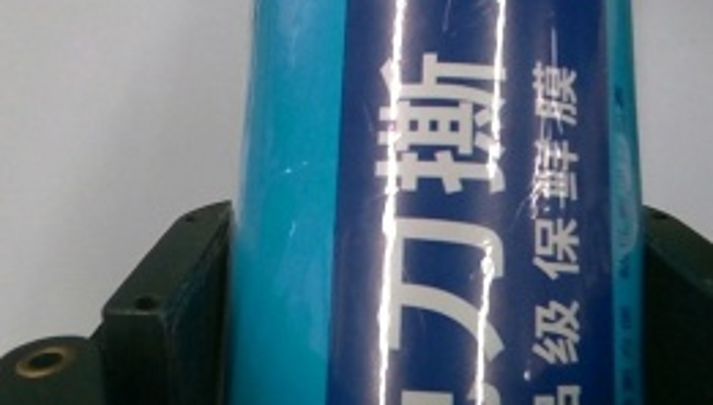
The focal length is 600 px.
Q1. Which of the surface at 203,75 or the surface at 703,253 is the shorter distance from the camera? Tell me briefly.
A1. The surface at 703,253 is nearer the lens.

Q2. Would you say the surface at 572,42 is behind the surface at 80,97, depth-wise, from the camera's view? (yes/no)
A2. no

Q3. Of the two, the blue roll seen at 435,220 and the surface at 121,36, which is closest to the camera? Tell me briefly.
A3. Going with the blue roll seen at 435,220.

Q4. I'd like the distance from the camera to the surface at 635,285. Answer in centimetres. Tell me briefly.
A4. 7.5 centimetres.

